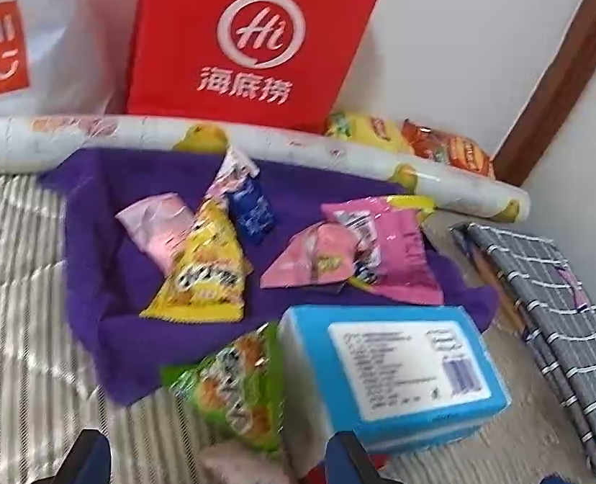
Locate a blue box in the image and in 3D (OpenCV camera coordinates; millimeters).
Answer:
(405, 369), at (67, 74, 255)

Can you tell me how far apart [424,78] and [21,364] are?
0.652 m

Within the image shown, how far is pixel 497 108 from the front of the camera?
2.402ft

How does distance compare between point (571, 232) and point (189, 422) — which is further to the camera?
point (571, 232)

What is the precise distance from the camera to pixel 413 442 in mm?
258

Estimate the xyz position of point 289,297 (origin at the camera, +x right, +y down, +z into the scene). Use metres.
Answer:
(-0.007, 0.044, 0.347)

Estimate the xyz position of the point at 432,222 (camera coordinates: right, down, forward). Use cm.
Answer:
(17.8, -3.0, 56.7)

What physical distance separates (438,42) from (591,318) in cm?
44.7

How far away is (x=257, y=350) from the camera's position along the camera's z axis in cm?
22.4

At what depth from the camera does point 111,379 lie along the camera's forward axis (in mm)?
225

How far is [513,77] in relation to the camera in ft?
2.267

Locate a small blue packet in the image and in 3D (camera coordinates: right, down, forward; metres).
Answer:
[250, 203], at (-0.040, -0.033, 0.373)

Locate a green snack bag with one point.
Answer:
(237,387)

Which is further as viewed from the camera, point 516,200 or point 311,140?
point 516,200

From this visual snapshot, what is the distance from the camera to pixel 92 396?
0.744ft

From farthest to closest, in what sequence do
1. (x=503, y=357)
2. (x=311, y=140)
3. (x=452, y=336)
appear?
(x=311, y=140)
(x=503, y=357)
(x=452, y=336)

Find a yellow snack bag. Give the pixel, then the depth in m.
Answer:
(204,271), 0.275 m

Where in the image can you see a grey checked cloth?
[563,323]

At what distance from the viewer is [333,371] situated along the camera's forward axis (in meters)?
0.234

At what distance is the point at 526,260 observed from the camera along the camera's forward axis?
21.31 inches

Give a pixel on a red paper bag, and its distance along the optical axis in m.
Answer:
(253, 20), 0.394 m

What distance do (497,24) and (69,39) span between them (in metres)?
0.612

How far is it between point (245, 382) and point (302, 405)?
0.121 ft
